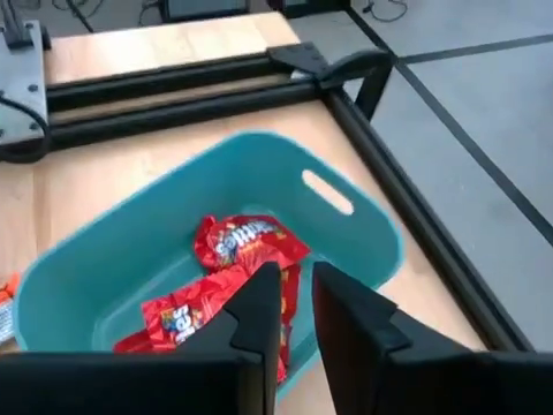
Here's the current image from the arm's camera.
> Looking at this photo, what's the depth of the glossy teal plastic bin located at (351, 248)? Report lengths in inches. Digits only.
10.8
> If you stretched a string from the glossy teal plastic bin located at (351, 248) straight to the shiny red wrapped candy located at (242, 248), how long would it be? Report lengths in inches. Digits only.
3.2
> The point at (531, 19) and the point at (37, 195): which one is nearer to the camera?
point at (37, 195)
